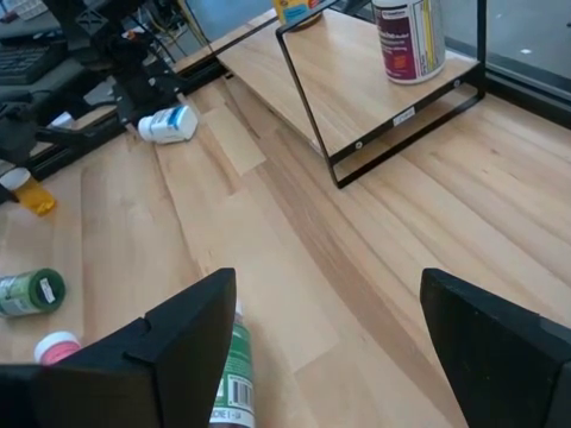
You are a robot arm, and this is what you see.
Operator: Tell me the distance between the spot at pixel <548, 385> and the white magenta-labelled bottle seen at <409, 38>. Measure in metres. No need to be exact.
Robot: Around 0.38 metres, point to point.
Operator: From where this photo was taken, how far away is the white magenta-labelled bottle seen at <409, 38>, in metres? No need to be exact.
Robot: Looks like 0.37 metres.
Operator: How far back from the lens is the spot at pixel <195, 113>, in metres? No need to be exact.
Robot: The spot at pixel <195, 113> sits about 0.66 metres away.
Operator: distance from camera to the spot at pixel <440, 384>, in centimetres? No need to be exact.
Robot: About 26 centimetres.
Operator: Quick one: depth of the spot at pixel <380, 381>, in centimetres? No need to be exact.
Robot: The depth is 28 centimetres.
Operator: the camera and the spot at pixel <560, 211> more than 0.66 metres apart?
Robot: no
